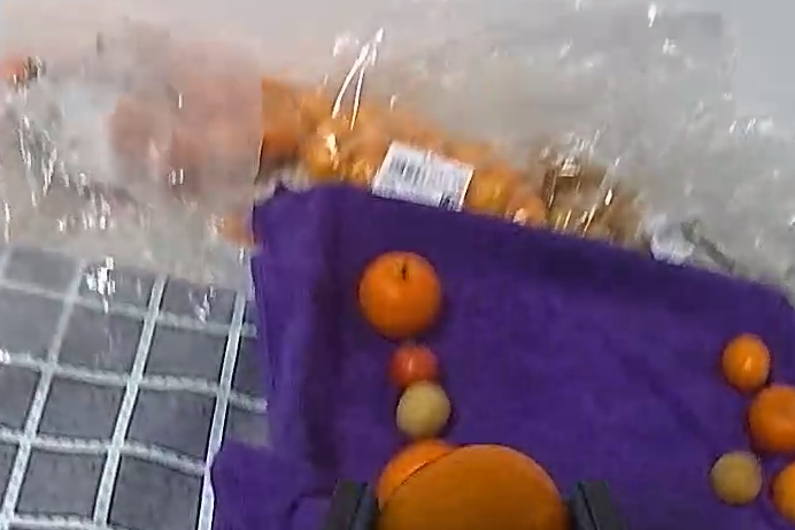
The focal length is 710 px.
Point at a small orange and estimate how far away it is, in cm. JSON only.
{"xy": [402, 298], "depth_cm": 34.8}
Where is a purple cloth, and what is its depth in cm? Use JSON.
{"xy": [574, 350], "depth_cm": 40.7}
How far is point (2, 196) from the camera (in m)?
0.294
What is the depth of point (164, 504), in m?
0.259
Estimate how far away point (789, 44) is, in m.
0.525
